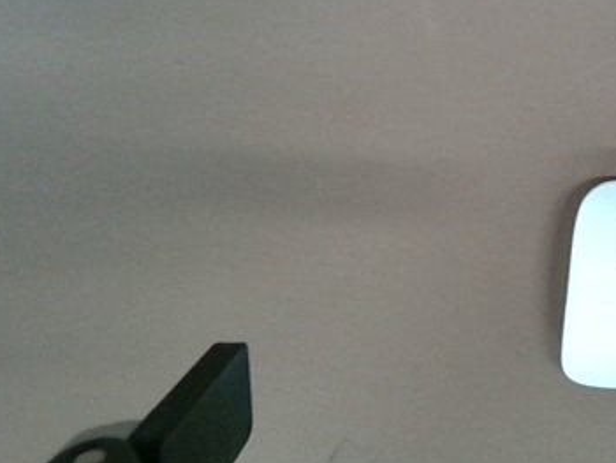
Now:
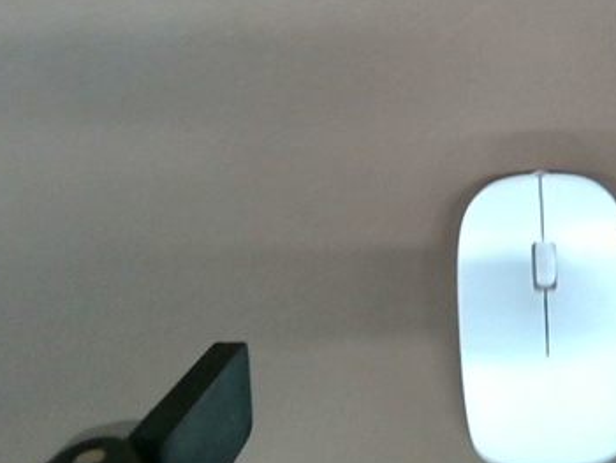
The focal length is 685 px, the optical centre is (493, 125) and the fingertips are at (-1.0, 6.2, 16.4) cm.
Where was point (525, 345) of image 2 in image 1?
[615, 299]
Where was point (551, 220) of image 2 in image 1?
out of view
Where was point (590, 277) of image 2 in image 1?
out of view
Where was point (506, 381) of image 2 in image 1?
[596, 323]
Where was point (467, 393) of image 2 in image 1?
[564, 334]
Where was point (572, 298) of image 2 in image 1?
out of view
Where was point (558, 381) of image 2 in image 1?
out of view
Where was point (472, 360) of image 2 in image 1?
[573, 311]
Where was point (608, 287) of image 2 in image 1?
out of view
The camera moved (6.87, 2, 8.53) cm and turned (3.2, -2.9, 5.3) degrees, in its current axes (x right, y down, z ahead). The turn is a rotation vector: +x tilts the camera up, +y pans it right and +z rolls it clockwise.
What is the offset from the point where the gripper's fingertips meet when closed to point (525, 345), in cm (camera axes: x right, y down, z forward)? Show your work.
In image 1: (615, 299)
Lens distortion: small
Corrected for the turn = (615, 299) rotated by (-3.2, 2.9, -5.3) degrees = (671, 328)
Disparity in x = 671 - 525 = 146 px
Pixels from centre = 671 - 493 = 178 px
Depth = (focal length * move right - pixels from centre * move ahead) / disparity = (685 * 6.87 - 178 * 8.53) / 146 = (4705.95 - 1518.34) / 146 = 3187.61 / 146 = 21.8 cm
Right of the camera = (x - centre x) * depth / focal length = (525 - 493) * 21.8 / 685 = 1.0 cm
Down from the camera = (y - centre y) * depth / focal length = (345 - 125) * 21.8 / 685 = 7.0 cm
From the fingertips = (right, down, depth) - fingertips = (1.0, 7.0, 21.8) - (-1.0, 6.2, 16.4) = (2.0, 0.8, 5.4) cm
Would the fingertips close on that exact spot? no
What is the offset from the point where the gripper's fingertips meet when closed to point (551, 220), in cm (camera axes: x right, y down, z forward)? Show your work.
In image 1: out of view, so can't triangulate
Depth: about 21.5 cm
Right of the camera = (x - centre x) * depth / focal length = (551 - 493) * 21.5 / 685 = 1.8 cm
Down from the camera = (y - centre y) * depth / focal length = (220 - 125) * 21.5 / 685 = 3.0 cm
From the fingertips = (right, down, depth) - fingertips = (1.8, 3.0, 21.5) - (-1.0, 6.2, 16.4) = (2.8, -3.2, 5.1) cm
Would the fingertips close on that exact spot? no
